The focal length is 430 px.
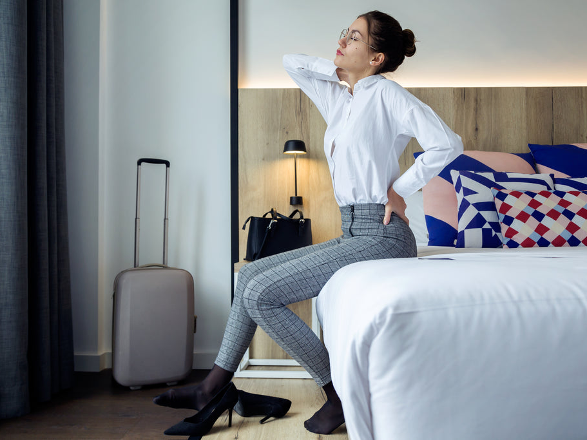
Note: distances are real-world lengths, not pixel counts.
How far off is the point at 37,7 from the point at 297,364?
2.19 m

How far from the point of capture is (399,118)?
140cm

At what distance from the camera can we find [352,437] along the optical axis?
714 mm

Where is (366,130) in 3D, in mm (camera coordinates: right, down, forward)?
(245, -300, 1425)

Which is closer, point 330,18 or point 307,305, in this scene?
point 307,305

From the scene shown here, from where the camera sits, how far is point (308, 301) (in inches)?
86.5

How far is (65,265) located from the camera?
224 cm

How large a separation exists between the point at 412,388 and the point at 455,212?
1523 millimetres

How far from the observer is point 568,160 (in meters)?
2.23

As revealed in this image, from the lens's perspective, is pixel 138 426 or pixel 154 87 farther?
pixel 154 87

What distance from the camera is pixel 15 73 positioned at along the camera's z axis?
188 cm

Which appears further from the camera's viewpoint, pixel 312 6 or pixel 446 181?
pixel 312 6

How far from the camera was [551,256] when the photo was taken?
104 centimetres

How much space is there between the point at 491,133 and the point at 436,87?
17.0 inches

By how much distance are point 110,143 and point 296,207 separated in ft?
4.03

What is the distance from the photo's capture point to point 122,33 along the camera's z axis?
2676 millimetres

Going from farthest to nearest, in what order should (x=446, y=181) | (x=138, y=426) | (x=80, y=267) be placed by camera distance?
(x=80, y=267), (x=446, y=181), (x=138, y=426)

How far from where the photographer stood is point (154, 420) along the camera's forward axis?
180 centimetres

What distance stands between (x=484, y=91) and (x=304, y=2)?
122 centimetres

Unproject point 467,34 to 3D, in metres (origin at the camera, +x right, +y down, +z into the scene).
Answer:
(1.08, -1.15, 2.61)

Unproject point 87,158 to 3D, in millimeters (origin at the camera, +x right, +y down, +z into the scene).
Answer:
(-1227, -365, 2575)

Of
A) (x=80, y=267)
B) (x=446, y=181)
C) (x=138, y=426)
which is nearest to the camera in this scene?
(x=138, y=426)

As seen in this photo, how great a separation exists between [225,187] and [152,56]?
94 cm
